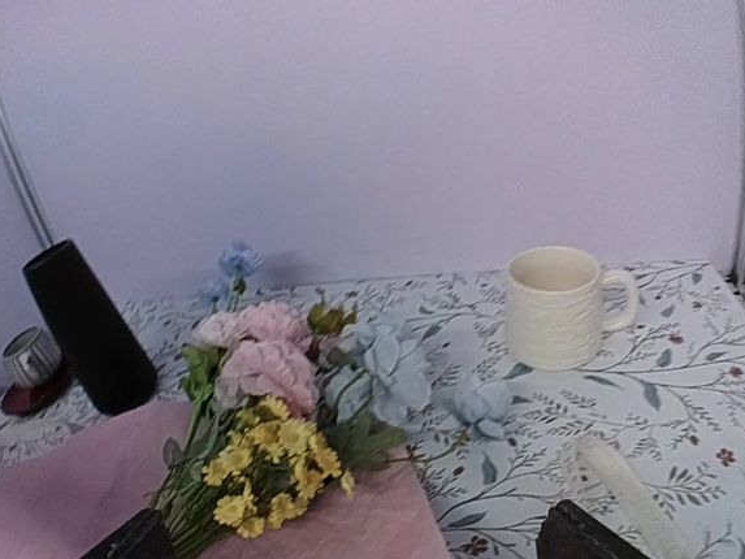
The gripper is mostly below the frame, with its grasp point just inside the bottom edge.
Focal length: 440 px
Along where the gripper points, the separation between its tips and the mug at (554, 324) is 251 mm.
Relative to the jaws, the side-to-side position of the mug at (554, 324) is 175 mm right.
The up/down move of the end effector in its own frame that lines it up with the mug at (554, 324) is 74 mm down.
